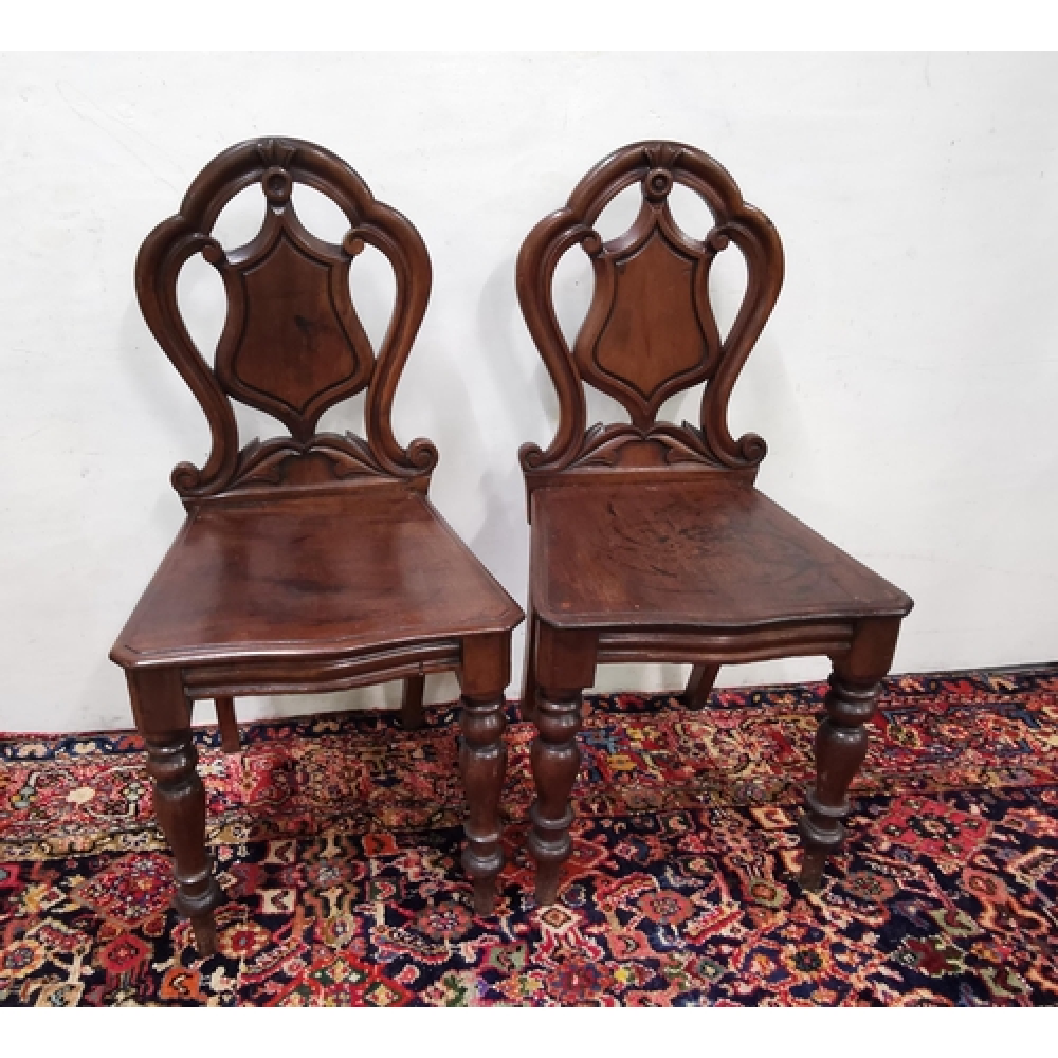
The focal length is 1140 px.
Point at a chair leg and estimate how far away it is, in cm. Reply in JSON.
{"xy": [178, 796], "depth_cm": 119.0}
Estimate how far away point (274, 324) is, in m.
1.38
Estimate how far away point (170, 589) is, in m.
1.23
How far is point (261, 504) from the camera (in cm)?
142.5
